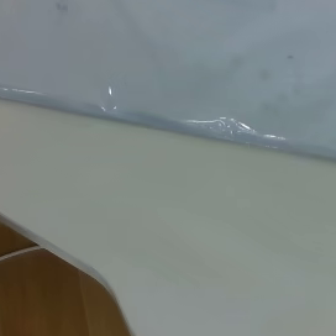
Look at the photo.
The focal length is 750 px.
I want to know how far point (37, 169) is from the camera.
Roughly 50.4 centimetres.
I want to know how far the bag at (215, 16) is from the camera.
Roughly 55.6 centimetres.
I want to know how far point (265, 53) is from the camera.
Roughly 54.1 centimetres.
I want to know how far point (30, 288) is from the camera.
Roughly 129.5 centimetres.
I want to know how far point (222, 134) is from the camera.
Roughly 51.3 centimetres.
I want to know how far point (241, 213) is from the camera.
Roughly 48.7 centimetres.
